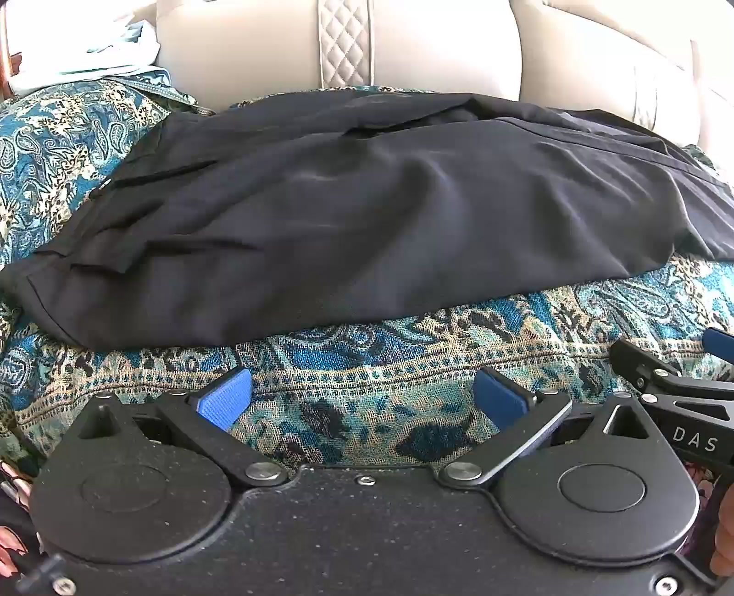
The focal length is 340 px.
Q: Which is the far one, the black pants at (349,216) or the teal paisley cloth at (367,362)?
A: The black pants
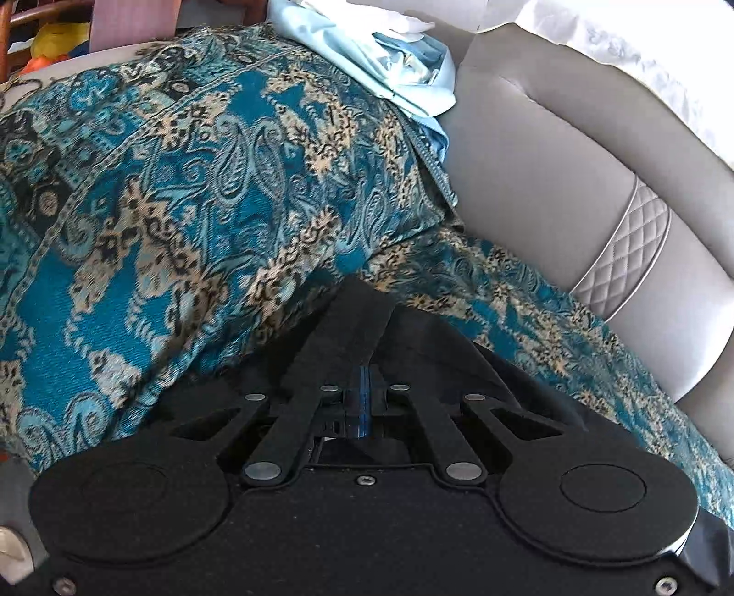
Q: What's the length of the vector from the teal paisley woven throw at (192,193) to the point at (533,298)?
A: Roughly 0.429 m
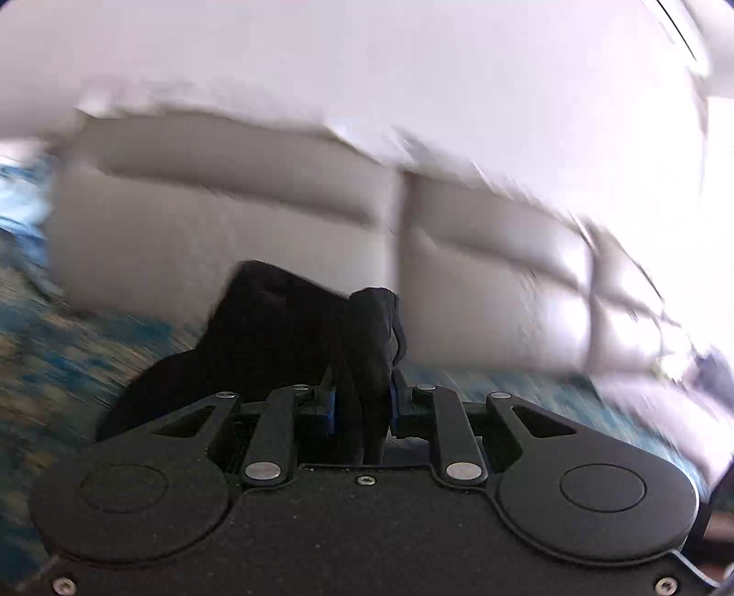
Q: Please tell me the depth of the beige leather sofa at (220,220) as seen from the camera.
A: Roughly 0.483 m
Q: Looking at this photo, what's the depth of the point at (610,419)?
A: Roughly 0.450 m
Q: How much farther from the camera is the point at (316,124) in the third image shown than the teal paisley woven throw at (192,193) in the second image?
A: 0.297 m
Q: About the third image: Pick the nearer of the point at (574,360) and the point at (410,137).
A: The point at (410,137)
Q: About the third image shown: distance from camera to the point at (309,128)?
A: Roughly 0.491 m
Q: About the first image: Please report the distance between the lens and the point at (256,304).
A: Roughly 0.176 m
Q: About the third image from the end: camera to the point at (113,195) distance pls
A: Roughly 0.257 m
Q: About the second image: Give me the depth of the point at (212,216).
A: Roughly 0.207 m
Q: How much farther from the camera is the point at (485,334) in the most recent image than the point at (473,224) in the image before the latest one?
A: 0.150 m
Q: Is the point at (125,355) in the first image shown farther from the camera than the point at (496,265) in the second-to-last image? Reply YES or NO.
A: NO
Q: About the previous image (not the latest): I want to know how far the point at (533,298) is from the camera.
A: Roughly 0.440 m
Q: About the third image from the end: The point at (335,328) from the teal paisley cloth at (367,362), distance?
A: Roughly 0.026 m
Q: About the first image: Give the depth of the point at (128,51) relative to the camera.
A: Roughly 0.409 m
